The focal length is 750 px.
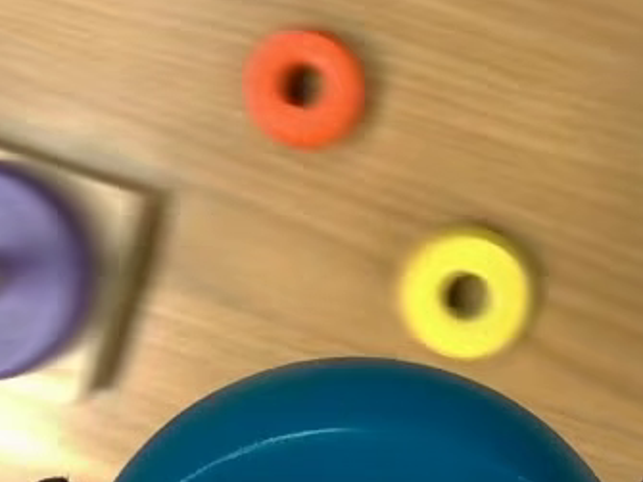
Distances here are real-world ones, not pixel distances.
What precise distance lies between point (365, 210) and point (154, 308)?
91mm

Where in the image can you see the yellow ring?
(432, 290)

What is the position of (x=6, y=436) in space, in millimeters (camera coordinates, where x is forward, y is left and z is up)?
(304, 127, -79)

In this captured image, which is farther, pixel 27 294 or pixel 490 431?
pixel 27 294

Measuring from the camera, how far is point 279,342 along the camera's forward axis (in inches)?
11.55

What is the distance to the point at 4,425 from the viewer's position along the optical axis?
304 mm

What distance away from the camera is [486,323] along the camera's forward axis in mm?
267

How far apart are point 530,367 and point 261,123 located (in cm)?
13.9

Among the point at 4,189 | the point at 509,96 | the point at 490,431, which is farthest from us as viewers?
the point at 509,96

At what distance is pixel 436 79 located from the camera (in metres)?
0.281

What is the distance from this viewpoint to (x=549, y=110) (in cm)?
27.9

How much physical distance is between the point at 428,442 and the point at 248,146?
0.222m

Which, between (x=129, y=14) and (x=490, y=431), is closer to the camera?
(x=490, y=431)

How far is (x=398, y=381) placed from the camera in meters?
0.083

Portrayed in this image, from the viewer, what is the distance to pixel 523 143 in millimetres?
281

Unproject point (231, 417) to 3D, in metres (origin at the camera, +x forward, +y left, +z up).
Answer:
(0.081, 0.010, -0.019)

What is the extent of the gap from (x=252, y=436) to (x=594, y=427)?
0.245 meters

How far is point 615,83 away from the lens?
276 millimetres
